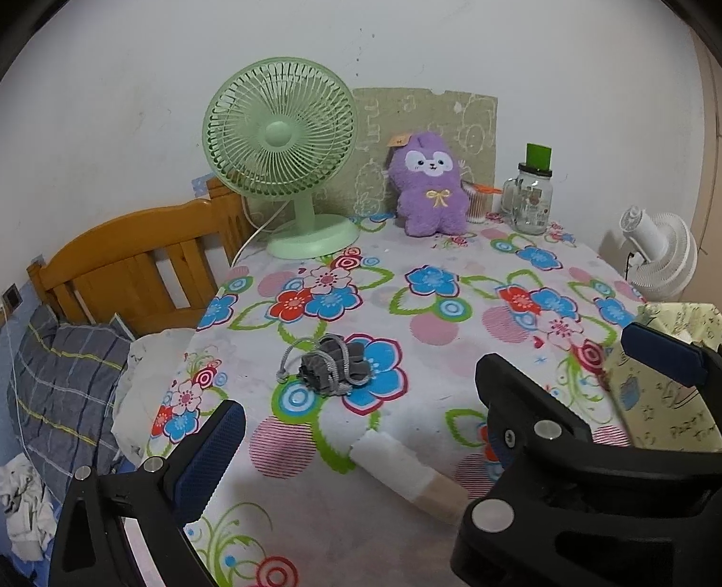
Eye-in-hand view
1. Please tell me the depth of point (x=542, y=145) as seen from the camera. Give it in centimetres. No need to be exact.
Estimated at 54 cm.
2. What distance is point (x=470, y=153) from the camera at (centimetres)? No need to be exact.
Looks like 57 cm.
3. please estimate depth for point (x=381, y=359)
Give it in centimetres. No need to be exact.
I'd estimate 28 cm.
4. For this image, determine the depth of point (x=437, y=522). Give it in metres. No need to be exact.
Looks like 0.15 m.
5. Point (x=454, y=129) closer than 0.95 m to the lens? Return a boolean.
True
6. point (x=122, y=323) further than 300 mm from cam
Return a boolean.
True
